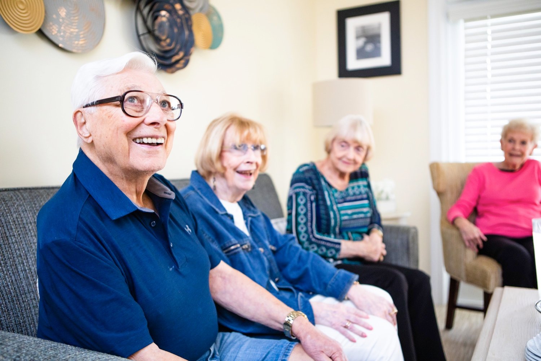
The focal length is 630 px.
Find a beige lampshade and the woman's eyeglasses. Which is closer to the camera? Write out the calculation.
Beige lampshade: pixel (341, 100), depth ≈ 322.9 cm
Woman's eyeglasses: pixel (245, 148), depth ≈ 214.2 cm
Comparison: 214.2 < 322.9
Closer to the camera: woman's eyeglasses
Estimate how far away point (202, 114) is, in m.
2.639
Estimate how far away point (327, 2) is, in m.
3.757
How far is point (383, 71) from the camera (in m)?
3.604
